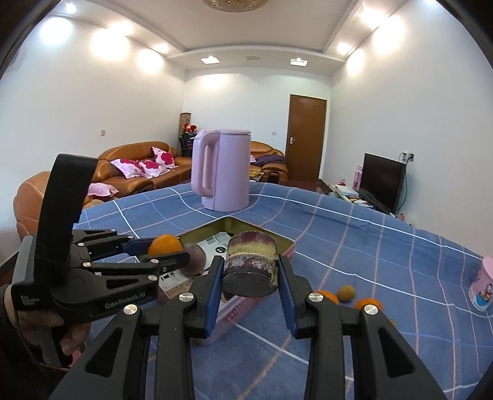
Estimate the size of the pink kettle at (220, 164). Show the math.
True span ≈ 21.0 cm
Opposite edges: (219, 211), (221, 129)
Span in pixels = √((221 - 219)² + (211 - 129)²) = 82 px
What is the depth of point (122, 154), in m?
2.144
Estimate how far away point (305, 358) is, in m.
0.147
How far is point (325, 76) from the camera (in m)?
3.343
